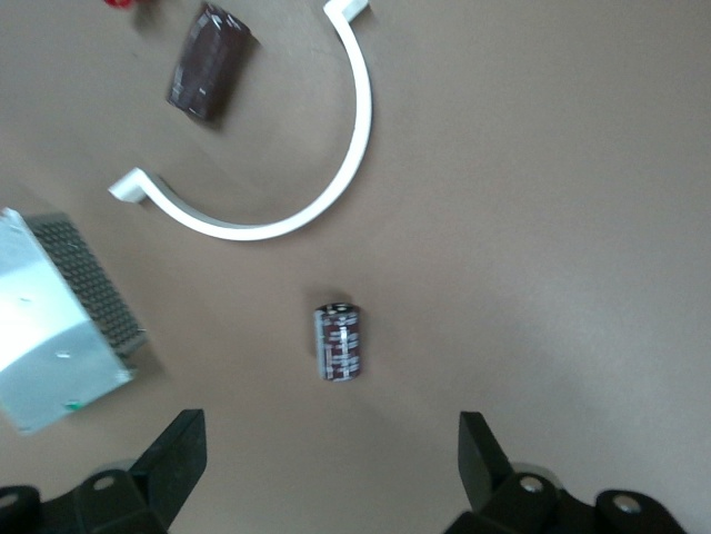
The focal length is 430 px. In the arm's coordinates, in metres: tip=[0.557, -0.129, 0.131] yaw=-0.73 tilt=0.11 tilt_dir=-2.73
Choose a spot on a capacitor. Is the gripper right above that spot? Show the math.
Capacitor: at (337, 322)
Going straight down, the gripper lands at: (352, 330)
Gap right in the image ≈ -0.010 m
Gap up in the image ≈ 0.007 m
Image right, in the arm's axes = (cos(yaw), sin(yaw)) = (cos(-0.73), sin(-0.73)) = (0.745, -0.667)
Image up, in the arm's axes = (-sin(yaw), cos(yaw)) = (0.667, 0.745)
Move = gap right * image right + gap up * image up = -0.010 * (0.745, -0.667) + 0.007 * (0.667, 0.745) = (-0.003, 0.012) m
Target = tip + move = (0.557, -0.129) + (-0.003, 0.012) = (0.554, -0.117) m
Length of the move = sqrt((-0.003)^2 + 0.012^2) = 0.012 m
Lined up (within 0.02 m)? 0.012 < 0.02, so yes
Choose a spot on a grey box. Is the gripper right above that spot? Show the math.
Grey box: at (70, 333)
Going straight down, the gripper lands at: (352, 330)
Gap right in the image ≈ -0.185 m
Gap up in the image ≈ 0.002 m
Image right, in the arm's axes = (cos(yaw), sin(yaw)) = (cos(-0.73), sin(-0.73)) = (0.745, -0.667)
Image up, in the arm's axes = (-sin(yaw), cos(yaw)) = (0.667, 0.745)
Move = gap right * image right + gap up * image up = -0.185 * (0.745, -0.667) + 0.002 * (0.667, 0.745) = (-0.136, 0.125) m
Target = tip + move = (0.557, -0.129) + (-0.136, 0.125) = (0.421, -0.004) m
Length of the move = sqrt((-0.136)^2 + 0.125^2) = 0.185 m
Lined up (within 0.02 m)? 0.185 >= 0.02, so no
